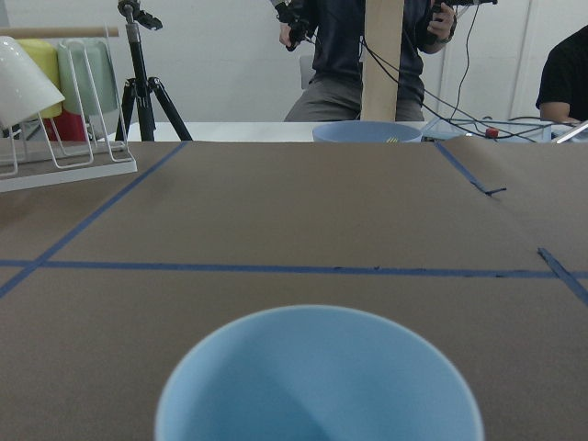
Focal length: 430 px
Query: How far from the camera would you say the point at <257, 187> is?
Result: Approximately 492 millimeters
Query: Relative to the camera, is the point at <311, 94> farther off than the point at <156, 88>?
Result: Yes
Query: Does the gap between the lens and the point at <286, 369> exceed 230 millimeters?
Result: No
Query: Along the viewing direction, how far away is the point at <324, 92>?
Result: Approximately 1512 millimeters
